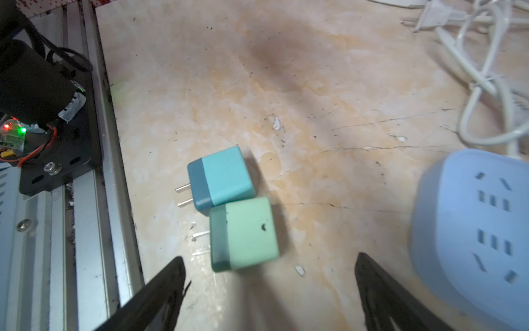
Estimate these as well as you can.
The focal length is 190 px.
Q: Relative to my fingertips, how far to the side is the teal plug @ [219, 184]?
A: 1.4 inches to the left
Q: For alignment with the teal plug @ [219, 184], how much vertical motion in the tool frame does the gripper need?
A: 0.4 inches up
Q: Camera distance of the teal plug @ [219, 184]?
A: ~5.6 inches
